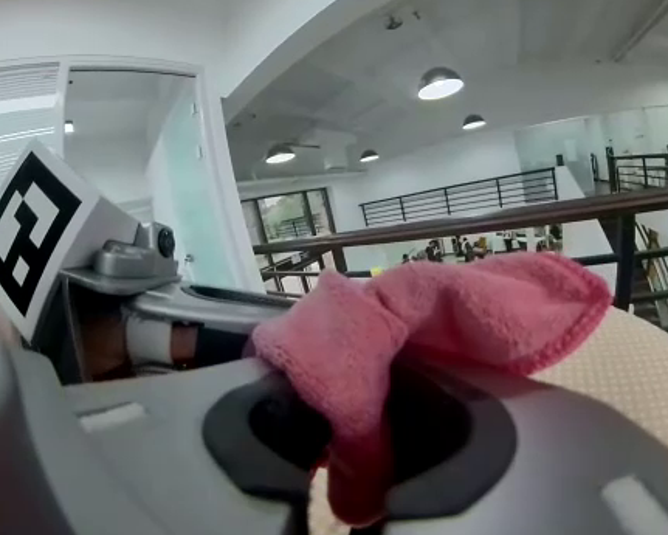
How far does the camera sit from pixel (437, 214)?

7.12m

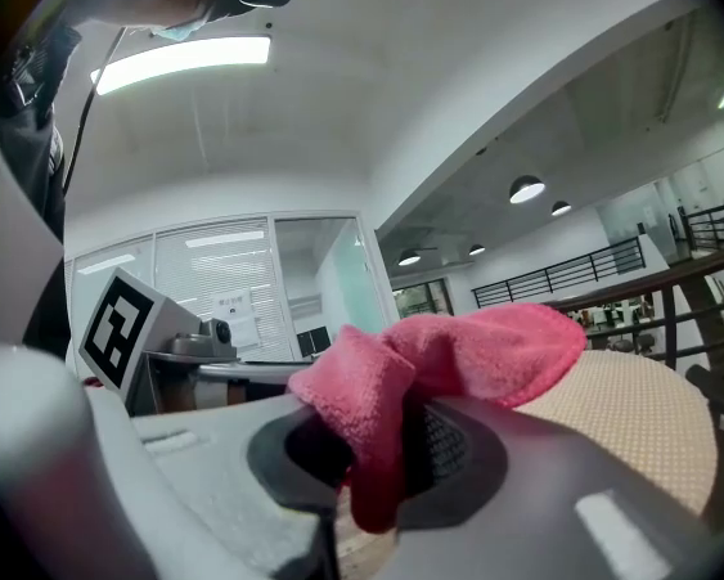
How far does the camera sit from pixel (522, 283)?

5.96m

